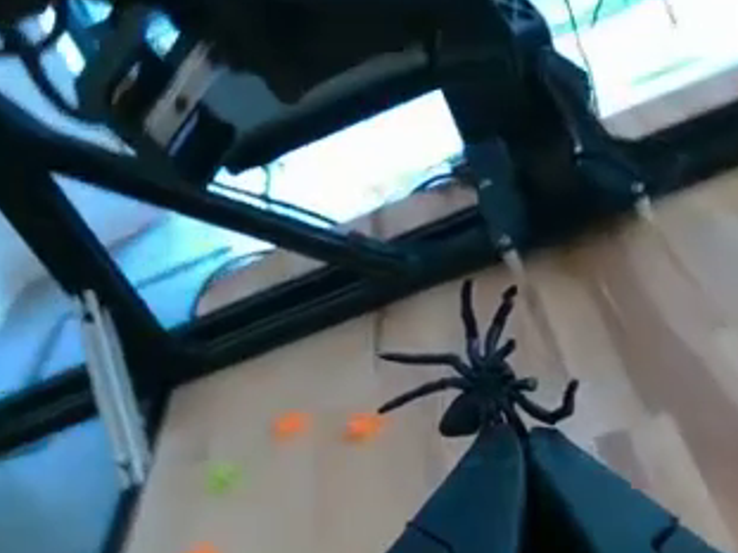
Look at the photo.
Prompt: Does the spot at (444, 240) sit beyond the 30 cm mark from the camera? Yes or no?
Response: Yes

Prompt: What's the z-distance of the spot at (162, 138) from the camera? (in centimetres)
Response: 26.2 cm

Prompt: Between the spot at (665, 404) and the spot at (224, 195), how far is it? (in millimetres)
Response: 355 mm

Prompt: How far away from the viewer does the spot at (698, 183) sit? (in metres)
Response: 0.579 m

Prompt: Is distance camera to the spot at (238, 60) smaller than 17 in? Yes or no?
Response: Yes

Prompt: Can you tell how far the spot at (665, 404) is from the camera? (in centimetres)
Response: 41.4 cm

